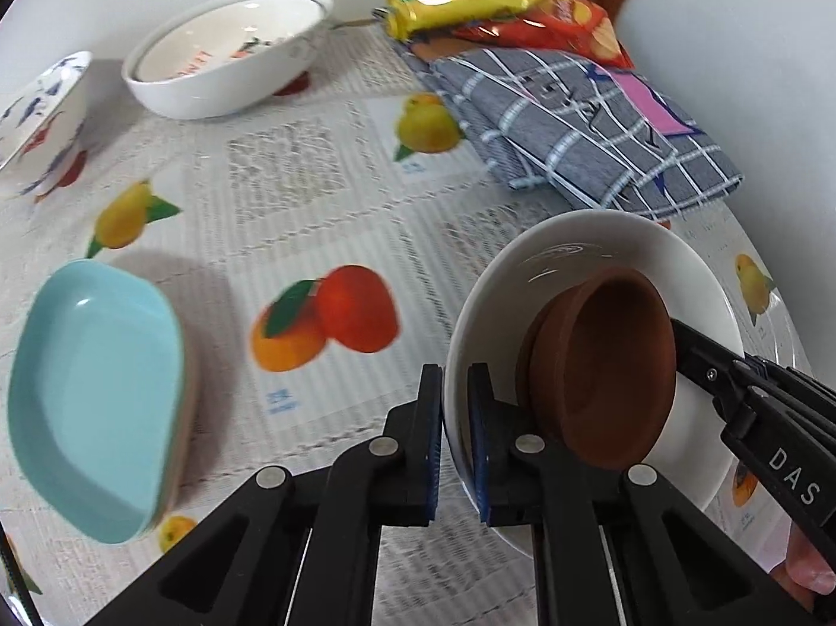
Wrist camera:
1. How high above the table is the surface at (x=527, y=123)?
5.0 cm
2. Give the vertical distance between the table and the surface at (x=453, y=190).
0.0 cm
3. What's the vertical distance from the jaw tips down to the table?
5.6 cm
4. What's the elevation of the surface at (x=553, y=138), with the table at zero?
5.5 cm
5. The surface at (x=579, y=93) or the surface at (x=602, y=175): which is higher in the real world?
the surface at (x=602, y=175)
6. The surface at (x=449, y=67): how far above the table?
4.2 cm
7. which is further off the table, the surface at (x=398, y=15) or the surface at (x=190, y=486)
the surface at (x=398, y=15)
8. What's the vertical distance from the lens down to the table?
18.6 cm
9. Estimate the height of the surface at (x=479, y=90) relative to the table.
4.5 cm
